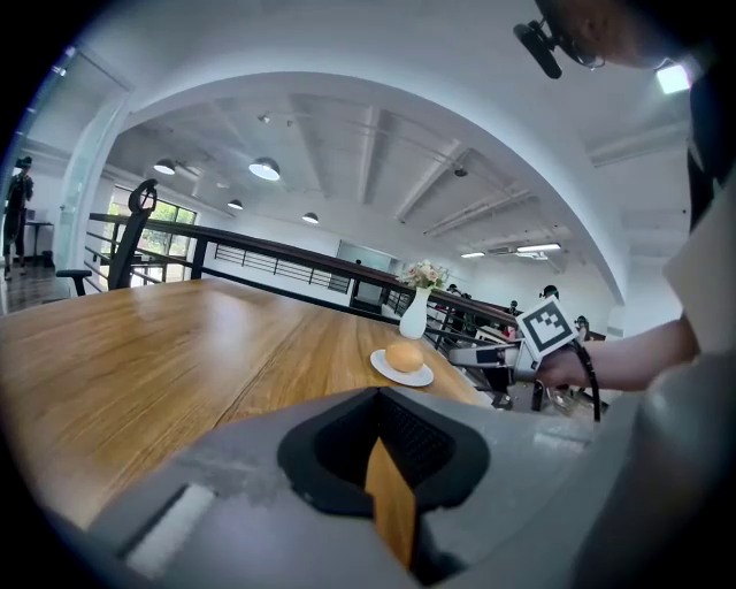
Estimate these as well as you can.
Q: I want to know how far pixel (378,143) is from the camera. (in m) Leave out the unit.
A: 2.686
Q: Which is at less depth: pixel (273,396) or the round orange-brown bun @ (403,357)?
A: pixel (273,396)
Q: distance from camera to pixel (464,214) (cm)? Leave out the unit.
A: 393.6
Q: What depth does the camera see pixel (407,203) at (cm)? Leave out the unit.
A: 437.3
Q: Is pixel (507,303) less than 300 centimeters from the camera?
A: no
